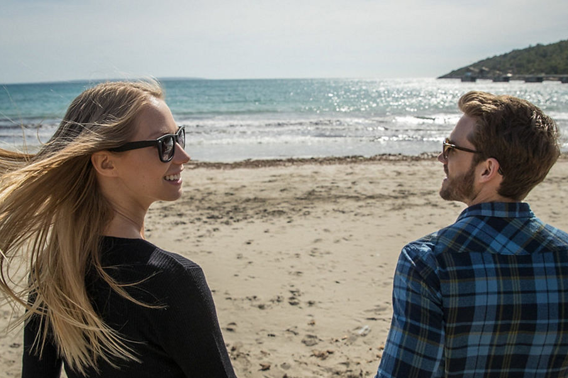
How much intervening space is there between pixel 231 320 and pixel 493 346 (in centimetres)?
385

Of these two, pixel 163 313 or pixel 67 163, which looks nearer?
pixel 163 313

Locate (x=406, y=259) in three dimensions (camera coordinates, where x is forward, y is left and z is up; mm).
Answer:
(1392, -336, -194)

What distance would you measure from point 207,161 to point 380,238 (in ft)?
31.1

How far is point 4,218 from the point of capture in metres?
1.68

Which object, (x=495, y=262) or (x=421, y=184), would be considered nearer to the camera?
(x=495, y=262)

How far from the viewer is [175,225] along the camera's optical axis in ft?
27.0

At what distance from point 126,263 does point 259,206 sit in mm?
8030

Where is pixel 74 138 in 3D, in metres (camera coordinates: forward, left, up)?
(1.57, 0.64, 0.15)

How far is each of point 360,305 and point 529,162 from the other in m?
3.95

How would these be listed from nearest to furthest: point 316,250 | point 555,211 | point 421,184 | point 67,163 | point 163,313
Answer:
point 163,313
point 67,163
point 316,250
point 555,211
point 421,184

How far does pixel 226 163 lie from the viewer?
1501 cm

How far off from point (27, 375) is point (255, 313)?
3.59 m

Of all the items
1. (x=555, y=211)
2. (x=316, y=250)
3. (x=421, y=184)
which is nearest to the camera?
(x=316, y=250)

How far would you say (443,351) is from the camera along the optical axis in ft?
4.50

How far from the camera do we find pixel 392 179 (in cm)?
1188

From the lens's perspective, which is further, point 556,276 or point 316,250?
point 316,250

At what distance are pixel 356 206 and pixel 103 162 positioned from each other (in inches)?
308

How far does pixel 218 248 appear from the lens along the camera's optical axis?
701 centimetres

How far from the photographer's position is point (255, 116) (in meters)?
33.9

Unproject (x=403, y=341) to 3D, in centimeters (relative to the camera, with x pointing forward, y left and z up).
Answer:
(136, -32, -41)

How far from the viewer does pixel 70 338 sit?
1461 mm

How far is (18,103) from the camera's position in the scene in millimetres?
51315
